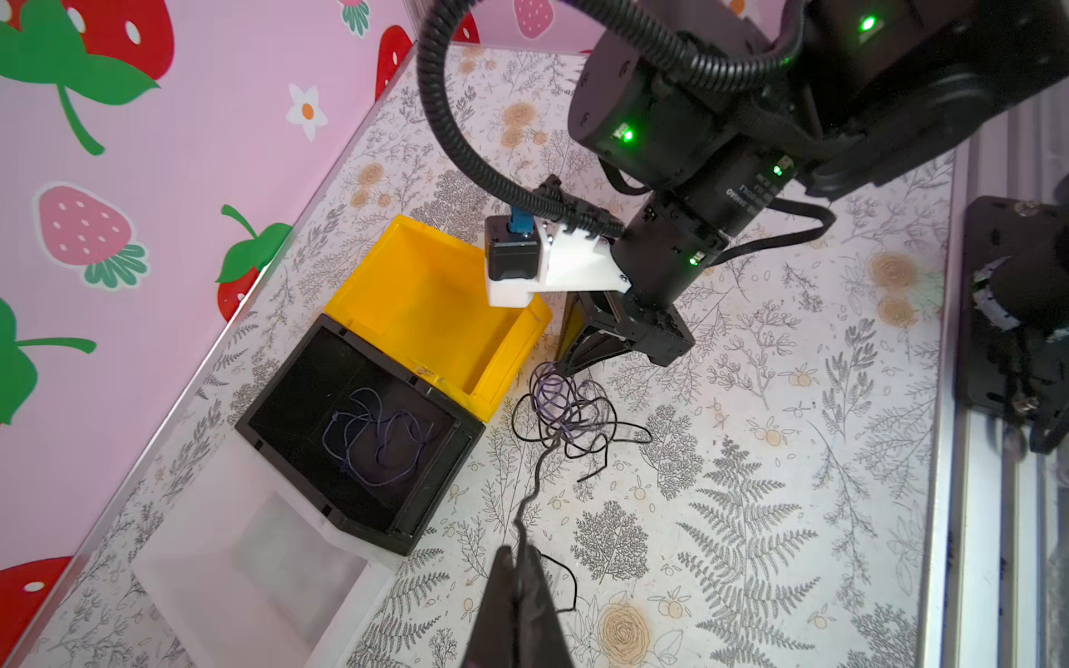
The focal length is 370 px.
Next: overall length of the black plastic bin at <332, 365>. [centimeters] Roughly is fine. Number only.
18
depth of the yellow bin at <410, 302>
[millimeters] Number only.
420
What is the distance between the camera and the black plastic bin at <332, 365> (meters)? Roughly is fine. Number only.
0.37
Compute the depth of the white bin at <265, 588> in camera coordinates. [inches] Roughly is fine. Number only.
14
